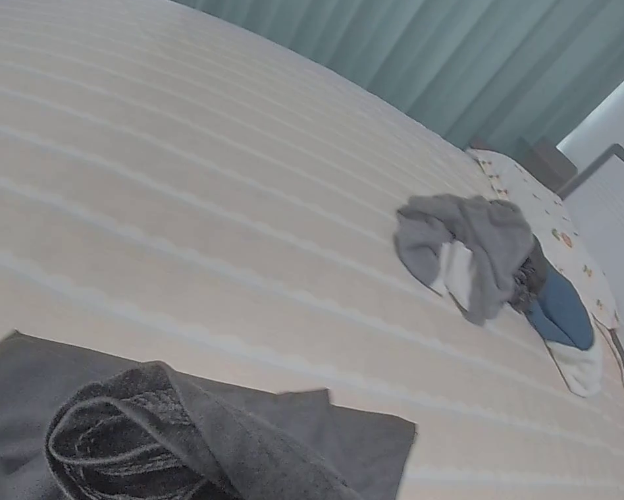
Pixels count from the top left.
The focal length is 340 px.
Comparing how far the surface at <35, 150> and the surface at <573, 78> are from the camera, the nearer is the surface at <35, 150>.
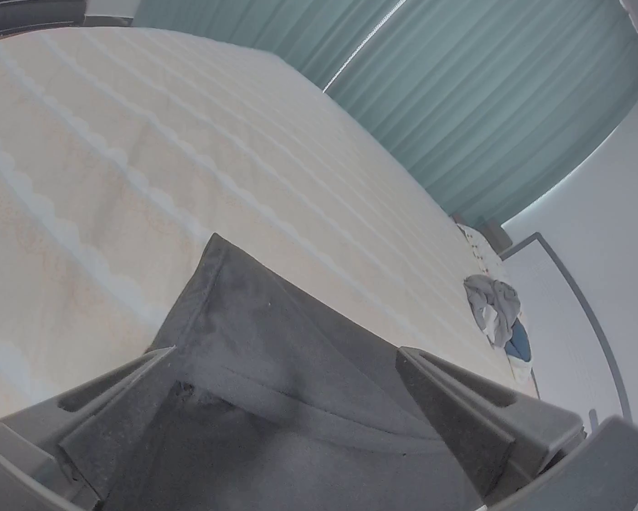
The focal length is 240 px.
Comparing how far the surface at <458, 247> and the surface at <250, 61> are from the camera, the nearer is the surface at <250, 61>.
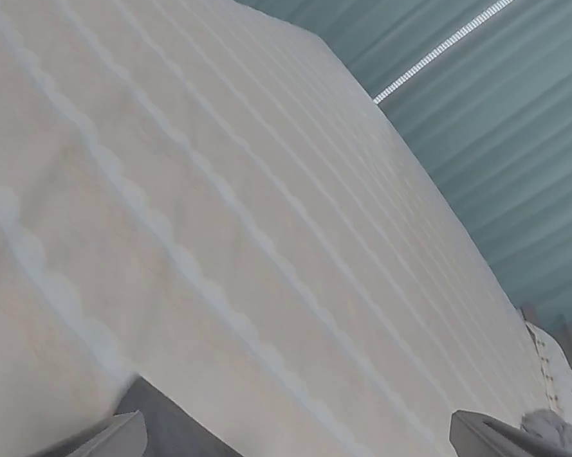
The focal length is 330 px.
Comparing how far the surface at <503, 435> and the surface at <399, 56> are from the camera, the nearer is the surface at <503, 435>.
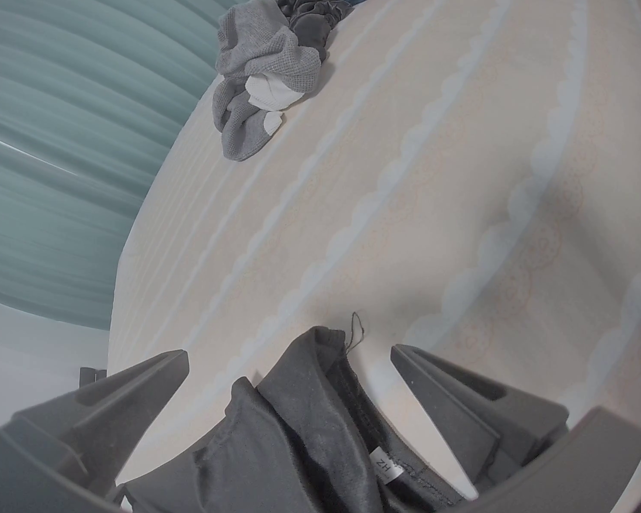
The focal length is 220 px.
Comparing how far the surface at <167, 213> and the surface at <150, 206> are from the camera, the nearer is the surface at <167, 213>.
